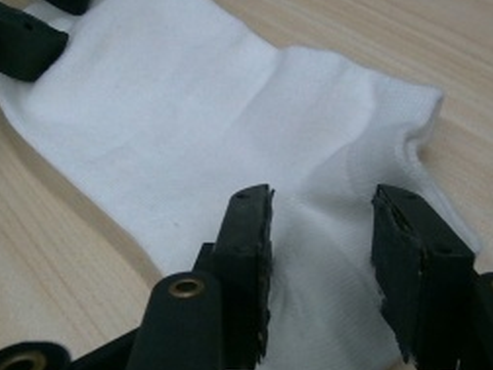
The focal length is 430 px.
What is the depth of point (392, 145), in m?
0.10
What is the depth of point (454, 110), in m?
0.14
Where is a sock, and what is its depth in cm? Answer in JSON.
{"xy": [177, 112], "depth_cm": 13.3}
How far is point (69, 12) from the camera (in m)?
0.17
